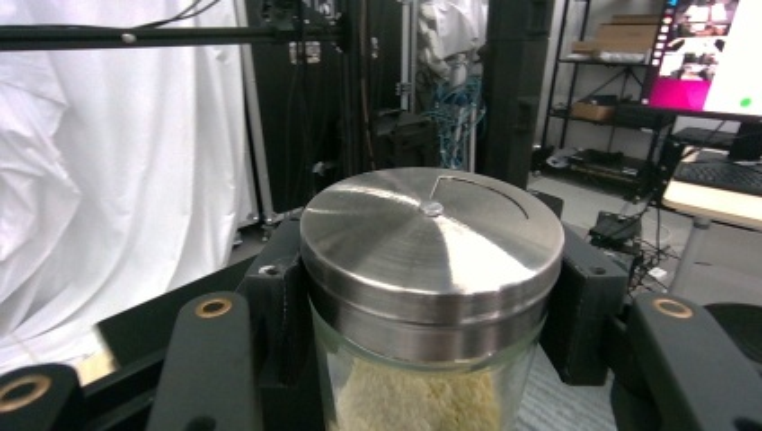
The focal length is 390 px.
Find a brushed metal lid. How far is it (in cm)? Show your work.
Pixel: (432, 243)
Edge pixels: (304, 263), (559, 263)
Apparent size = 559 - 304 = 255 px
Actual size ≈ 4.8 cm
Depth = focal length · actual size / apparent size = 390 · 4.8 / 255 = 7.3 cm
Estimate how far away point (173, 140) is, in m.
1.53
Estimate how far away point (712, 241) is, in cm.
174.5
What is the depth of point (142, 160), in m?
1.51
